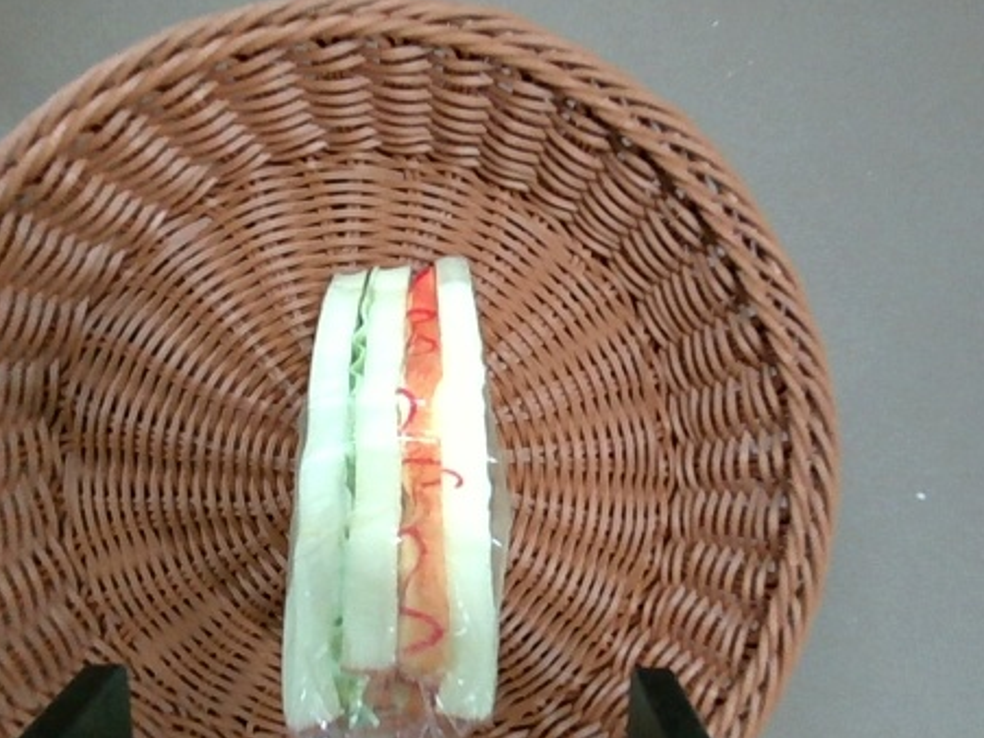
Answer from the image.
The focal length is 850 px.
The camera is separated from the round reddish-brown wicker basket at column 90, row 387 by 293mm.
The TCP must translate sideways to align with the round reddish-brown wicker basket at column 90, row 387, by 111mm left.
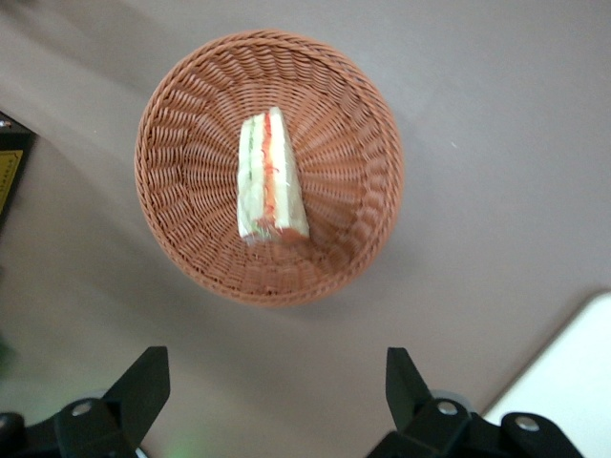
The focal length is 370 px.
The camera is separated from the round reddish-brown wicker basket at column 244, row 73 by 404mm.
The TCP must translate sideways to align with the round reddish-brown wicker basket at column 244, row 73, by 55mm left.
